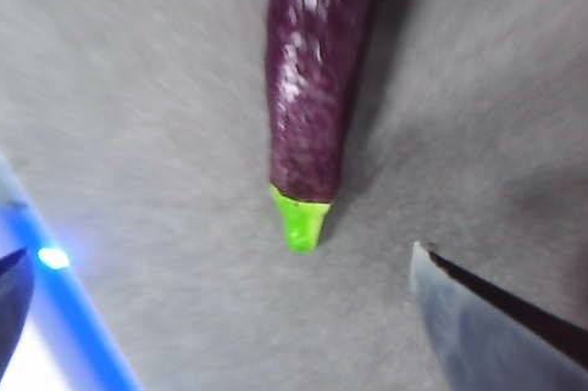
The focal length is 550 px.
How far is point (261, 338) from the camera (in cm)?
23.2
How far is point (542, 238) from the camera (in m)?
0.203
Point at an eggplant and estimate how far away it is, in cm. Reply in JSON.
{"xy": [319, 50], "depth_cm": 18.9}
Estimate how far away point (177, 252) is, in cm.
24.1
